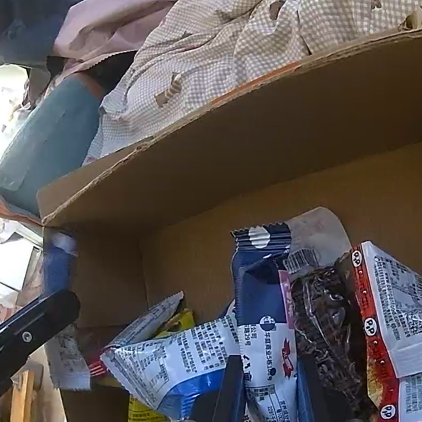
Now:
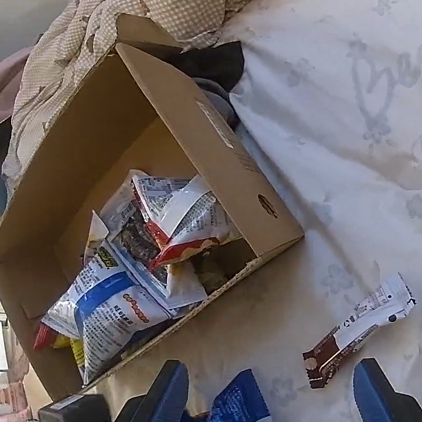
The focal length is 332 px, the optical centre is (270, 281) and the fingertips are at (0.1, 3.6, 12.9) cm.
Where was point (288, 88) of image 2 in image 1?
out of view
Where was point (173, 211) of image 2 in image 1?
out of view
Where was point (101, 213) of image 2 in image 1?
[245, 244]
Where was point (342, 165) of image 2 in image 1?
out of view
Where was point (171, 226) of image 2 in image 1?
[412, 367]
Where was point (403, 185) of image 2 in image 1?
out of view
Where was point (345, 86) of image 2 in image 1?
out of view
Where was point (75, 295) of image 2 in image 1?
[180, 367]
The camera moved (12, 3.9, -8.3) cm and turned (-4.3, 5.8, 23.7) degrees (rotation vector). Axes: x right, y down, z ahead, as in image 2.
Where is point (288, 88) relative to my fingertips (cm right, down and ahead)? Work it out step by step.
Same point in image 1: out of view, so can't triangulate
Depth ~ 25.5 cm
Right of the camera ~ 1.6 cm
Down from the camera ~ -16.8 cm
From the fingertips = (right, down, depth) - fingertips = (1.6, -16.8, 25.5) - (0.1, 3.6, 12.9) = (1.5, -20.4, 12.6) cm
If I closed now, would that point be between the fingertips? no
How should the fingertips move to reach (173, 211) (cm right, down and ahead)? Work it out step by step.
Same point in image 1: out of view, so can't triangulate
Depth ~ 21.1 cm
Right of the camera ~ -6.4 cm
Down from the camera ~ -4.6 cm
From the fingertips = (right, down, depth) - fingertips = (-6.4, -4.6, 21.1) - (0.1, 3.6, 12.9) = (-6.5, -8.2, 8.2) cm
If I closed now, would that point be between the fingertips? no
